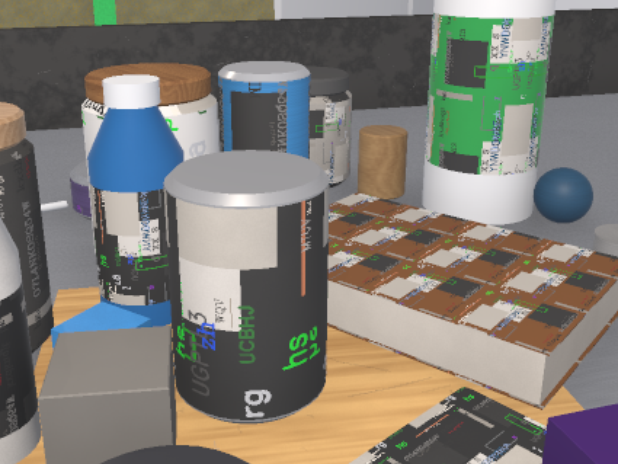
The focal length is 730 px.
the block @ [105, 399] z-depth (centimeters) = 27.5
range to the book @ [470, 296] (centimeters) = 39.2
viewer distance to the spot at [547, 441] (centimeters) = 29.1
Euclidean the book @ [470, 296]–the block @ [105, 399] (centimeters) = 20.1
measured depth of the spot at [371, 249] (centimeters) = 44.7
